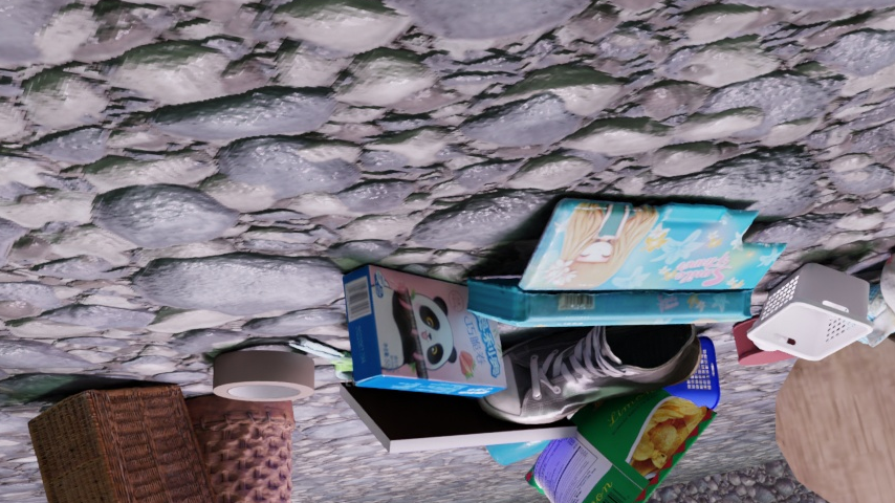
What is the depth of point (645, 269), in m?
0.717
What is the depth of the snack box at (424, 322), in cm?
76.9
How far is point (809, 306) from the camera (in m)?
0.908
